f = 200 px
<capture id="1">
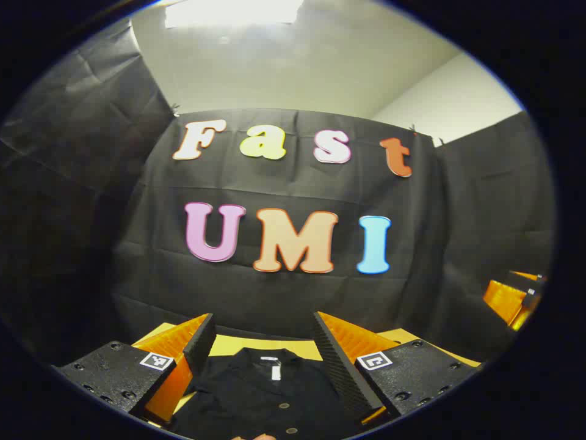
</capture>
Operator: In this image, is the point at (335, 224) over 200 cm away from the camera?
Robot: no
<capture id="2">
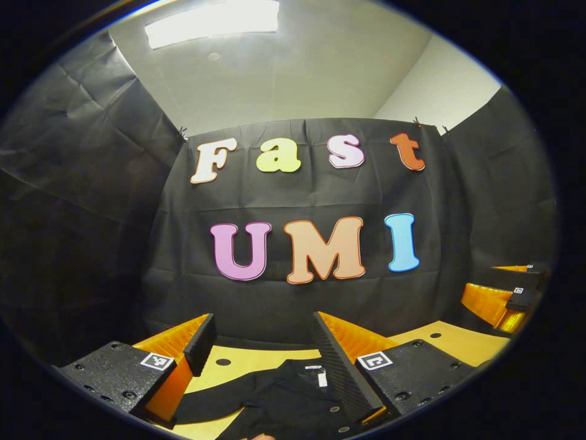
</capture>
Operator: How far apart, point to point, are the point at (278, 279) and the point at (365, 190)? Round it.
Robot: 57 cm
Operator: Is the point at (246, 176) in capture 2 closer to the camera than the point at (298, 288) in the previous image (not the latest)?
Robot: no
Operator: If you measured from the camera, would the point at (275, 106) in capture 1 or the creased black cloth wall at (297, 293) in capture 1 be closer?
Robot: the creased black cloth wall at (297, 293) in capture 1
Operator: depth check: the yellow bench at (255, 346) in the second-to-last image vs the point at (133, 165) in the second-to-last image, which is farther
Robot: the point at (133, 165) in the second-to-last image
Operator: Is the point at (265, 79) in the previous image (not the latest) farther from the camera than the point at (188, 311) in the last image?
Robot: yes
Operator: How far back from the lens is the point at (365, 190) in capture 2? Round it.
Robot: 81 cm
